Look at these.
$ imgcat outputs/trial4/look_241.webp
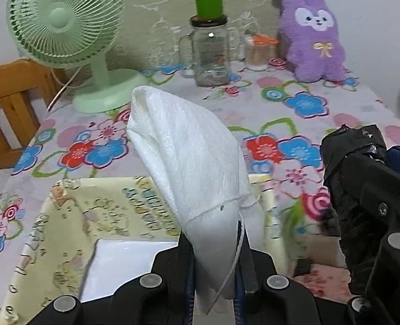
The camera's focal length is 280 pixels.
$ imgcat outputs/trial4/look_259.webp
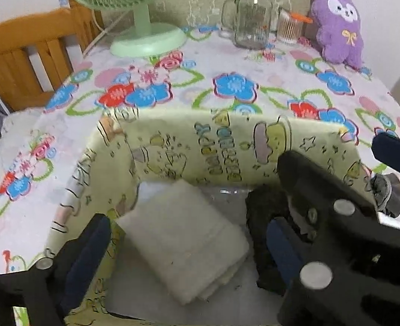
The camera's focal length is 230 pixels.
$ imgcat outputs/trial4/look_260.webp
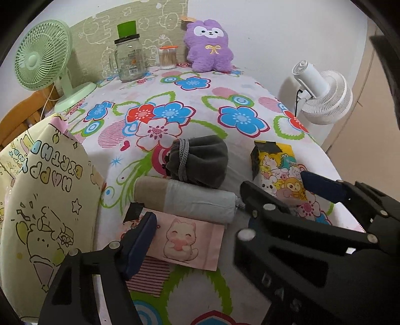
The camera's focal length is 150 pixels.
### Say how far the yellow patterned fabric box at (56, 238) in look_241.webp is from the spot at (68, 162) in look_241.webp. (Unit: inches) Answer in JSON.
{"estimate_in": 8.7}

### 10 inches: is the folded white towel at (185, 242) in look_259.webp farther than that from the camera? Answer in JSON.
{"estimate": false}

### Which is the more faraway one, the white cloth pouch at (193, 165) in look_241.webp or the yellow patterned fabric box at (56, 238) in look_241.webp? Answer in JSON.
{"estimate": "yellow patterned fabric box"}

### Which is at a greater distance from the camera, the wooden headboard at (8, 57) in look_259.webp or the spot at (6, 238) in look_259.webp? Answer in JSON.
{"estimate": "wooden headboard at (8, 57) in look_259.webp"}

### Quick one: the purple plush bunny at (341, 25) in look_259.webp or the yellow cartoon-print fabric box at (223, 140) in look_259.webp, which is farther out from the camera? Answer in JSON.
{"estimate": "purple plush bunny"}

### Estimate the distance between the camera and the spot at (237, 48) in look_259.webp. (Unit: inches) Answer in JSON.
{"estimate_in": 17.5}

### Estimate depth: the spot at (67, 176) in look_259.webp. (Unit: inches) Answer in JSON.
{"estimate_in": 9.6}

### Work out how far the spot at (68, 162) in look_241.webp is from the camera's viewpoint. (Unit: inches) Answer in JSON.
{"estimate_in": 16.5}

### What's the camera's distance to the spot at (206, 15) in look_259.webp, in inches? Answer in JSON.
{"estimate_in": 20.0}

